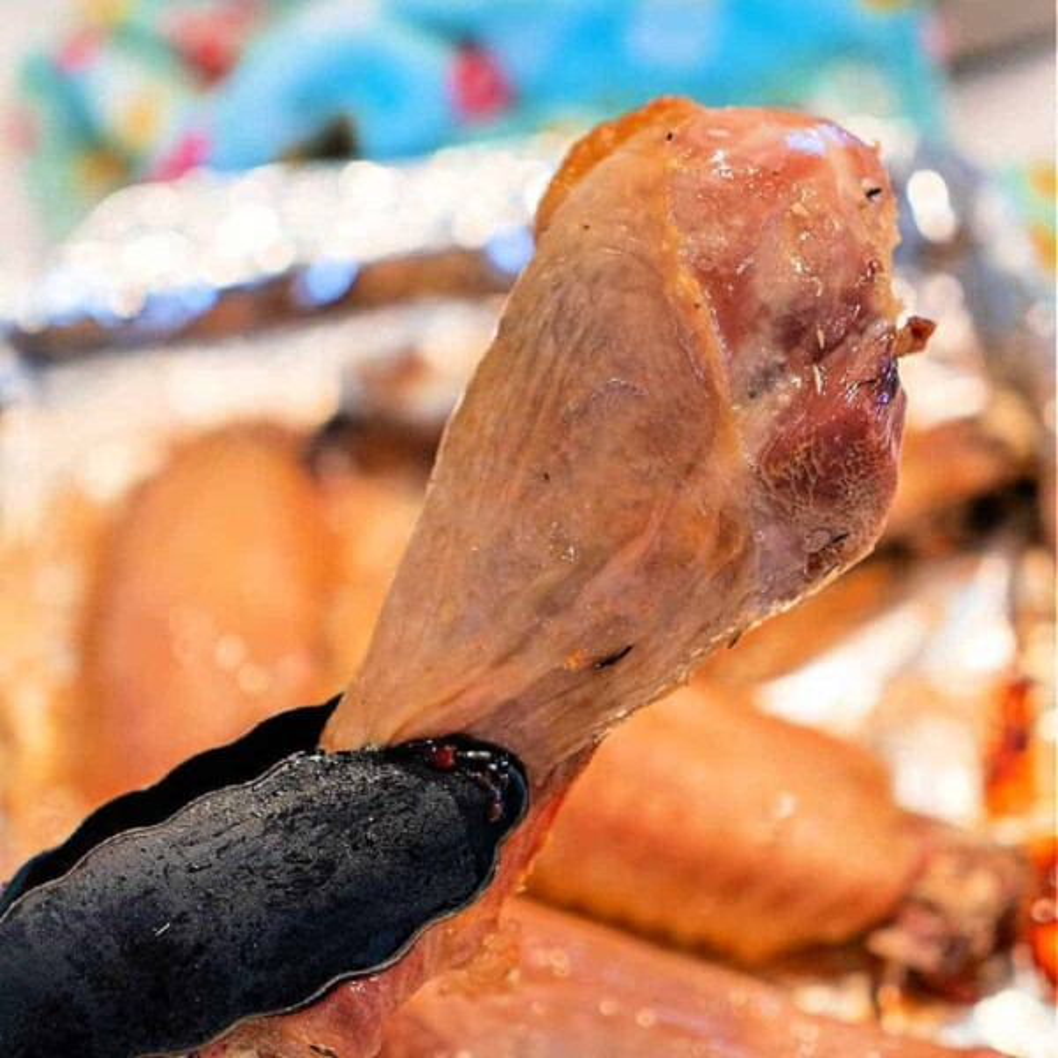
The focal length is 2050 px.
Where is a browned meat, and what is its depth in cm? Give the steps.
Location: (642, 454)
Edges: (290, 1053), (826, 129)
Size in the image = √((826 - 290)² + (1053 - 129)²) = 1068 px
True size ≈ 15.0 cm
Depth = focal length × true size / size in the image = 2050 × 15.0 / 1068 = 28.8 cm
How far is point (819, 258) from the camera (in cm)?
28.0
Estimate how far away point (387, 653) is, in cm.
30.7
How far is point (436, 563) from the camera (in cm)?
30.1
